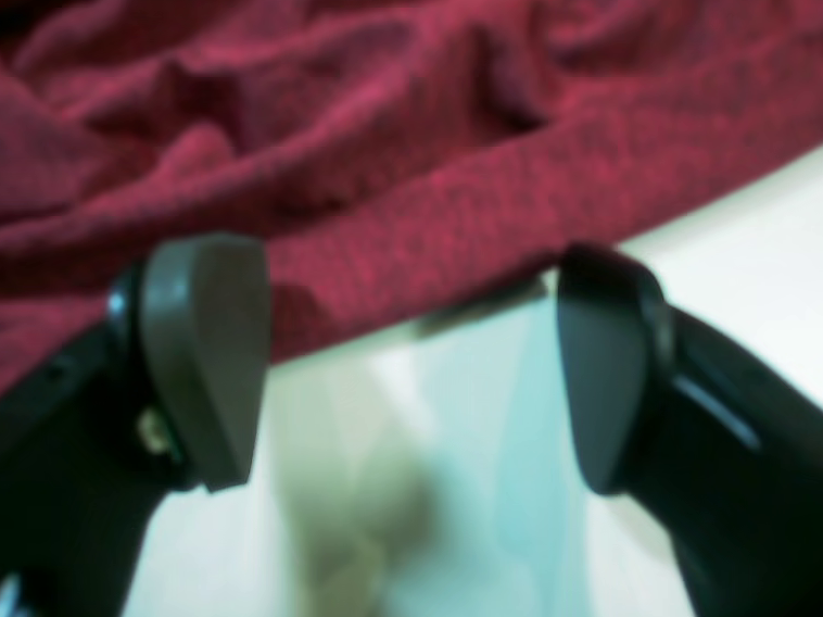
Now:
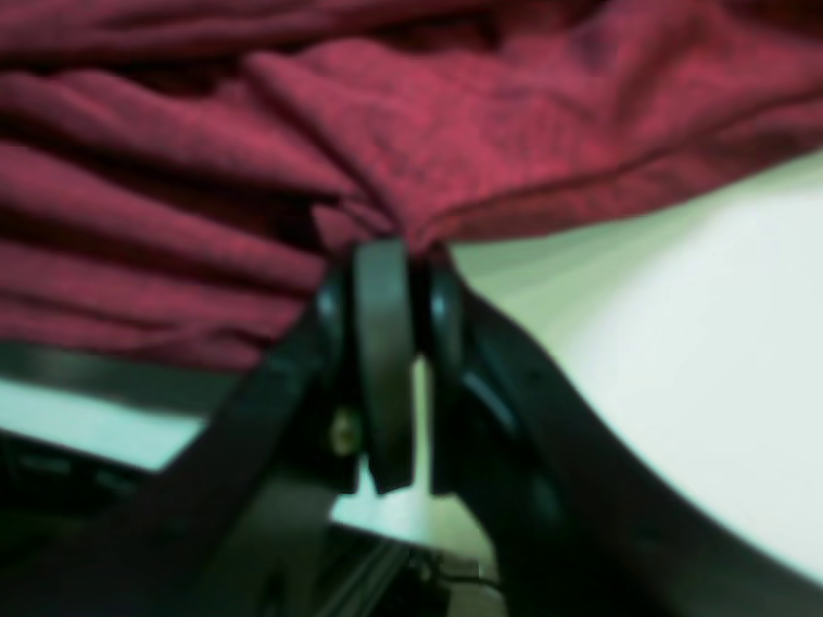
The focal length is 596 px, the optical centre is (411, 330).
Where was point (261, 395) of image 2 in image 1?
on the gripper
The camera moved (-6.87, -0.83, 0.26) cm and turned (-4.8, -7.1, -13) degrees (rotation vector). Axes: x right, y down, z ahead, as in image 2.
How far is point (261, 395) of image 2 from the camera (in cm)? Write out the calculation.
In image 1: it moves with the camera, so can't triangulate
Depth: about 7.8 cm
